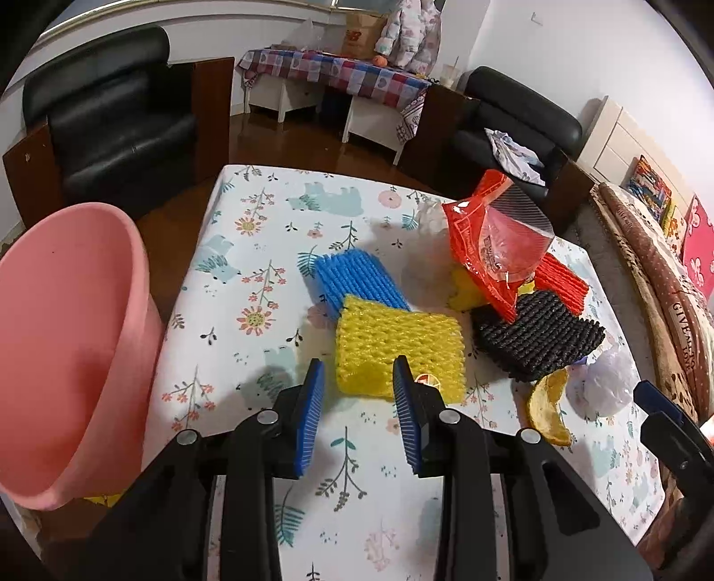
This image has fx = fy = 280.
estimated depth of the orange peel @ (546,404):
16 centimeters
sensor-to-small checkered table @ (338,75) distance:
114 centimeters
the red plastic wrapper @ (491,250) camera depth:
18 centimeters
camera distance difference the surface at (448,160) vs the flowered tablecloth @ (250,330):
102 centimeters
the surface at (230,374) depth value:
13 centimeters
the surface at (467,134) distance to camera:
107 centimeters
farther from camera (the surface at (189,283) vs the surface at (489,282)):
The surface at (489,282)
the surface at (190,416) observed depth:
11 centimeters
